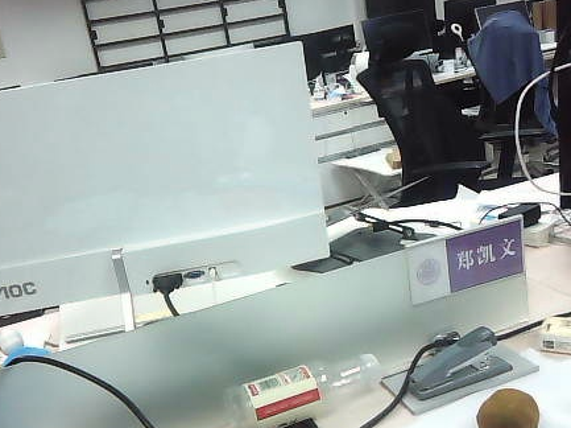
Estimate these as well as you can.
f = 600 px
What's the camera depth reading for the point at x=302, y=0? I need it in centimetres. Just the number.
683.5

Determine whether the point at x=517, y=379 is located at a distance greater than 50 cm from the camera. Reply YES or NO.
YES

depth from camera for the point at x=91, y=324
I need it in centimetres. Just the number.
104.4

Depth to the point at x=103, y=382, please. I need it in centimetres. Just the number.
65.8

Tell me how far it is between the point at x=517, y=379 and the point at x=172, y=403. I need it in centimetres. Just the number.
43.5

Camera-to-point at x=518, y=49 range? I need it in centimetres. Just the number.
345.5

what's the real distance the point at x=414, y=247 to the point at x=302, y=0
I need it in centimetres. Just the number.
651.3

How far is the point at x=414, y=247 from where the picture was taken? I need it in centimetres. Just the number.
79.8

